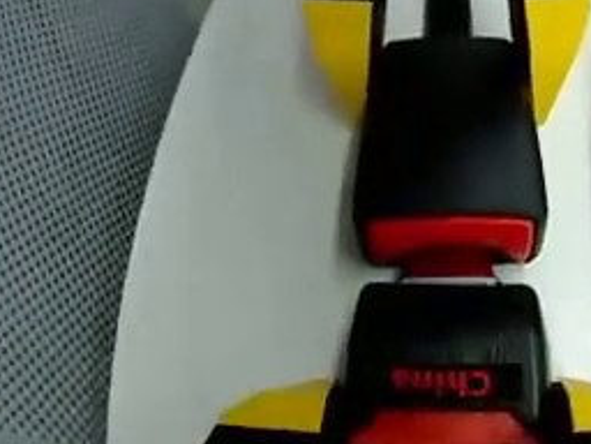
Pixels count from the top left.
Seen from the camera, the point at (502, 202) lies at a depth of one hundred eighteen millimetres.
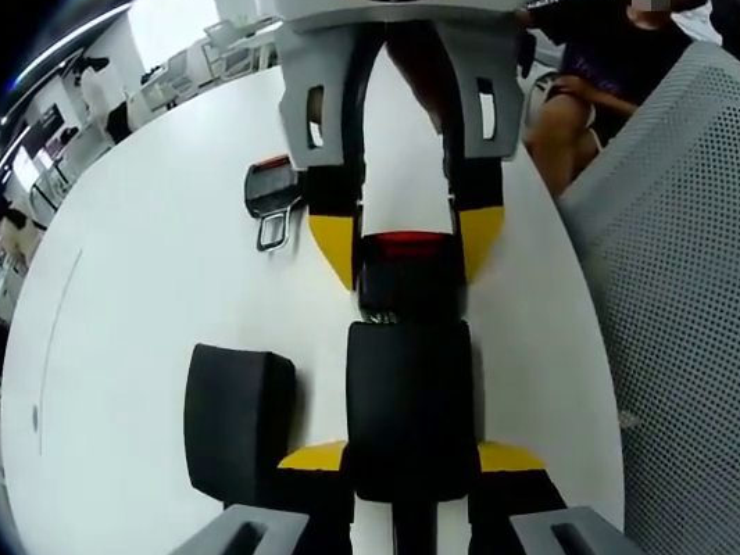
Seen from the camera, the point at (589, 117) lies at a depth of five hundred fifty-eight millimetres.
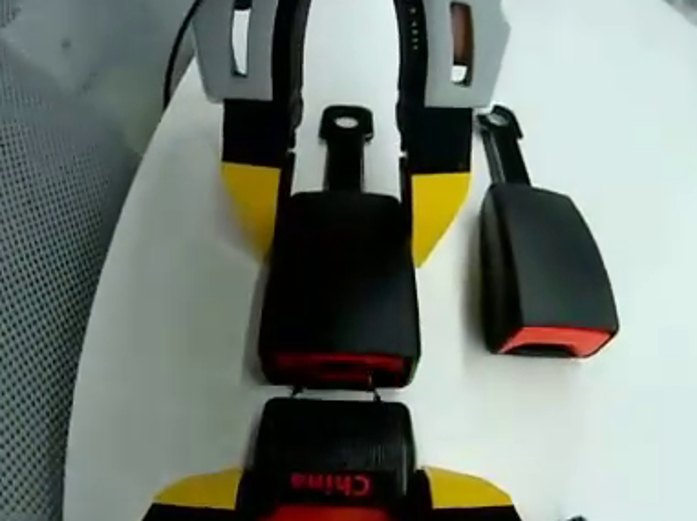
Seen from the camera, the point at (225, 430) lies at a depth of one hundred twenty-nine millimetres.
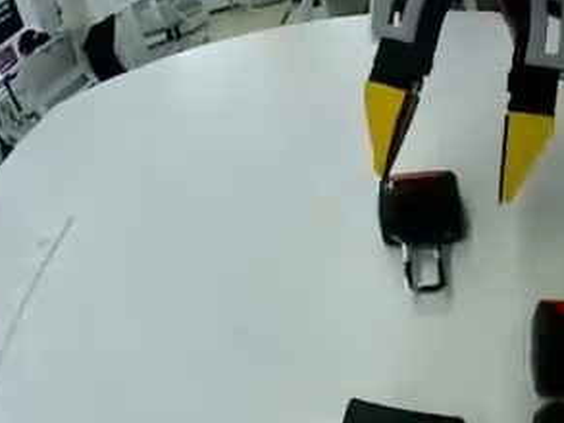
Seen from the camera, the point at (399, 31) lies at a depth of one hundred eighty-four millimetres.
